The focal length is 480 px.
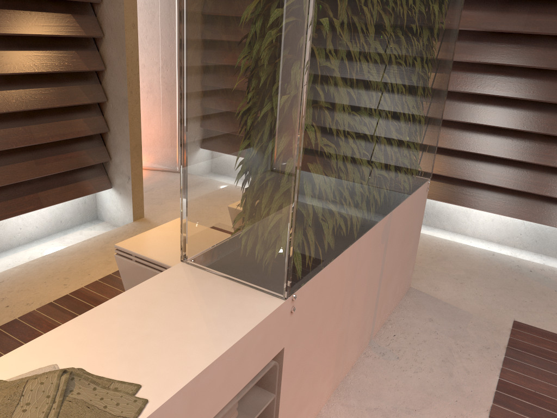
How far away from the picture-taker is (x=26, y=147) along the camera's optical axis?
270cm

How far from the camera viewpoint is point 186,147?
4.14 ft

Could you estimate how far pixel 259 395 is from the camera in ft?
4.32

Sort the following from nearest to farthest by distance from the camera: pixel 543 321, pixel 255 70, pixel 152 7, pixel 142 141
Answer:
pixel 255 70
pixel 543 321
pixel 152 7
pixel 142 141

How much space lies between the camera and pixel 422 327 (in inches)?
88.5

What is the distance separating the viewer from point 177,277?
1307 mm

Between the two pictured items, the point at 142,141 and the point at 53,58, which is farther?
the point at 142,141

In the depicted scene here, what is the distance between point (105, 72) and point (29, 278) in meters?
1.31

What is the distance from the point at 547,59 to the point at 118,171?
8.94 feet

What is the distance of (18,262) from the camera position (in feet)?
8.91

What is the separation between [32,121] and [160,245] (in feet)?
4.63

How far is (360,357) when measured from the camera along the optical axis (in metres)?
2.01

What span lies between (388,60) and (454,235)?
2351 millimetres

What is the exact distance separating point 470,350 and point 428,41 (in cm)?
131

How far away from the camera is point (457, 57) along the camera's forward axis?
309 cm

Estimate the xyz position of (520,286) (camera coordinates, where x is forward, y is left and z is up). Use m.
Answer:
(2.70, -1.35, -0.43)

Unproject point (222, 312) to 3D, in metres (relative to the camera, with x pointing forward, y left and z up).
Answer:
(1.17, 0.13, -0.25)

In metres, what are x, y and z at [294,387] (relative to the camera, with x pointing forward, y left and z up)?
(1.43, -0.05, -0.53)

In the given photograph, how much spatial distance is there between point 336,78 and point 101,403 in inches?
34.0

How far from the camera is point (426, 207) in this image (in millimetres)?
3638

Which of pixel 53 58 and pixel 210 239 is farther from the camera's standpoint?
pixel 53 58

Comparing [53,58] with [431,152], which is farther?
[53,58]

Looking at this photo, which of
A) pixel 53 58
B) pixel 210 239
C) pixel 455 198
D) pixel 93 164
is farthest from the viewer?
pixel 455 198
